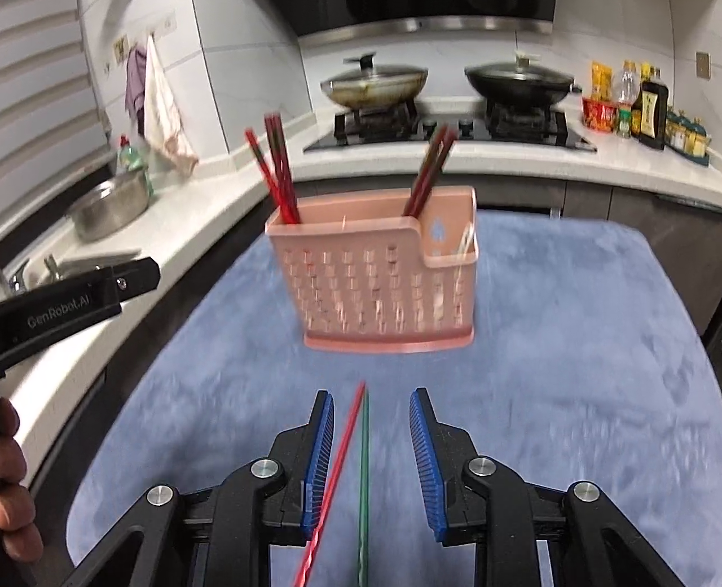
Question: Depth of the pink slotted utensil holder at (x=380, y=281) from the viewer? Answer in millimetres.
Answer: roughly 313 millimetres

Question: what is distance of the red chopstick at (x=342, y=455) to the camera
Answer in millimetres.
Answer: roughly 276 millimetres

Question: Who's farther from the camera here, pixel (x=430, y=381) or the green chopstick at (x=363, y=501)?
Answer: pixel (x=430, y=381)

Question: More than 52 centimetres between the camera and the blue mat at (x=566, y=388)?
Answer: no

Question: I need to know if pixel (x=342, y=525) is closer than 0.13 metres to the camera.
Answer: no

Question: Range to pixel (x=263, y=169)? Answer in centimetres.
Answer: roughly 32.4 centimetres

